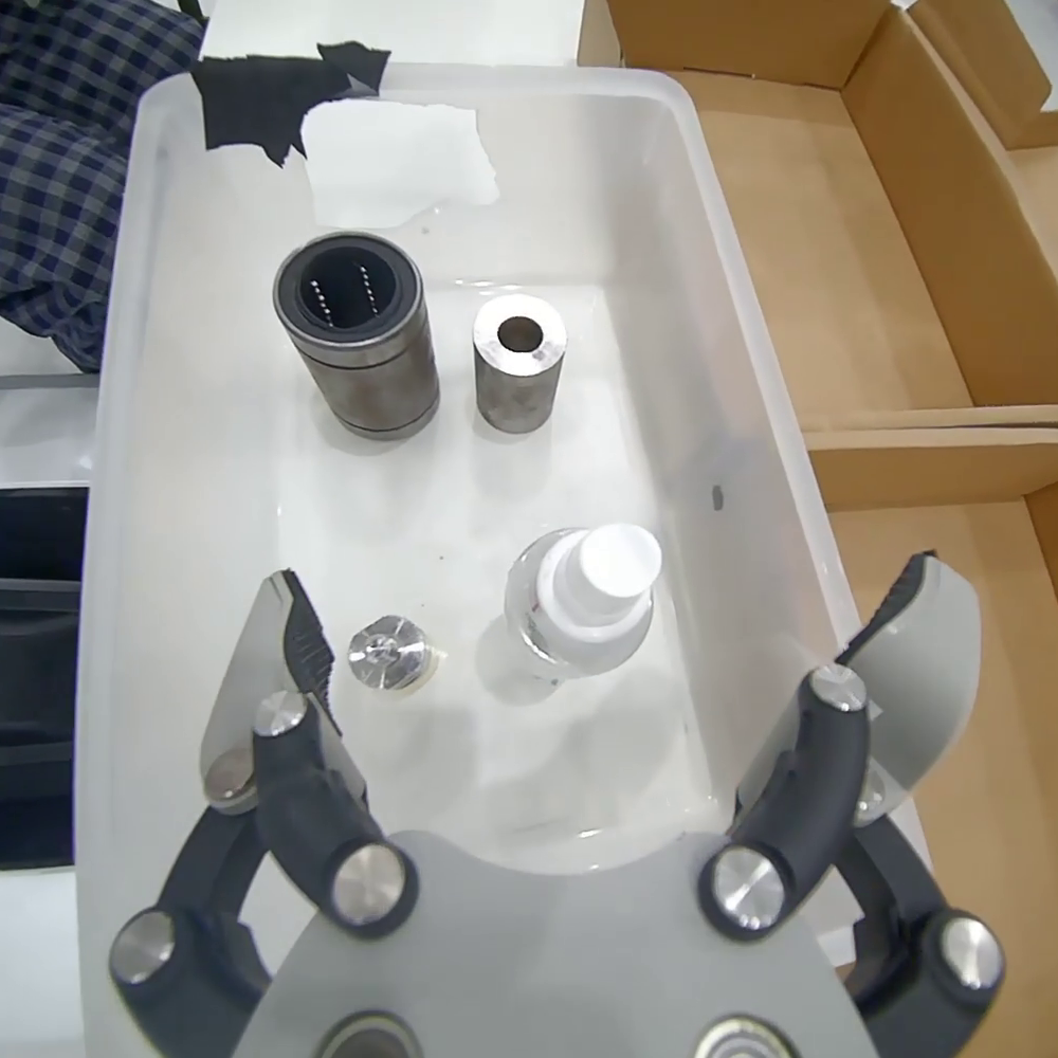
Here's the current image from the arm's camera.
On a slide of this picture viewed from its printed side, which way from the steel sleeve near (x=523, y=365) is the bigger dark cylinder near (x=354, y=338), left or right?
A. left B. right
A
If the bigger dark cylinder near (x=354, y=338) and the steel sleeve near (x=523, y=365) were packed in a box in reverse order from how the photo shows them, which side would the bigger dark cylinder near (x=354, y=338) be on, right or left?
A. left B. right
B
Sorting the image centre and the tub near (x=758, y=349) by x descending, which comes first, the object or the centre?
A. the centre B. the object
B
